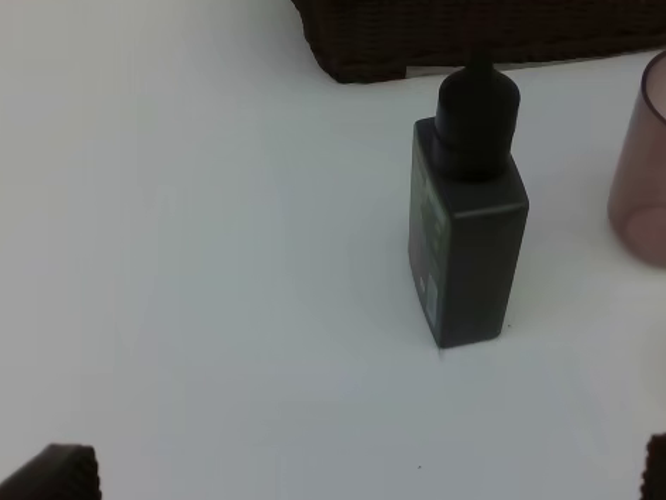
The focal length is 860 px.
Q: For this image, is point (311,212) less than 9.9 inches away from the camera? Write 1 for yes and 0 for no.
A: 0
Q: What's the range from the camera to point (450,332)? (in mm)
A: 418 millimetres
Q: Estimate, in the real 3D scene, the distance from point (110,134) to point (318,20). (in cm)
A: 14.7 centimetres
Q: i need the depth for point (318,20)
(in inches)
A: 19.9 inches
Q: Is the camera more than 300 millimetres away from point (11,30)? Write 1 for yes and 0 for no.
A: 1
